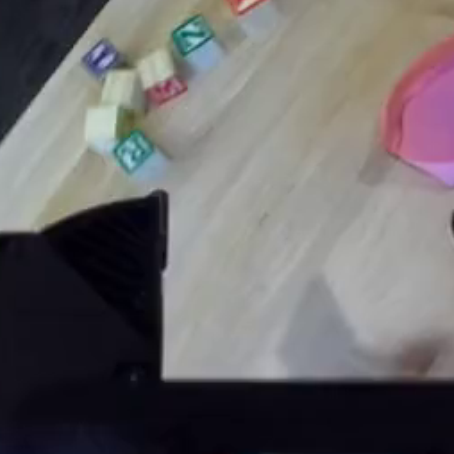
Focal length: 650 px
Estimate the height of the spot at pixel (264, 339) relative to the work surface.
roughly 0.000m
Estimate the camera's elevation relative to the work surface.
roughly 0.458m
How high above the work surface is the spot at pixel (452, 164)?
roughly 0.032m
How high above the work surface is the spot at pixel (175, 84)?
roughly 0.017m
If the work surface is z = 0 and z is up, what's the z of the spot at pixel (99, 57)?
roughly 0.032m
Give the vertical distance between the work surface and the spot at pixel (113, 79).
roughly 0.032m
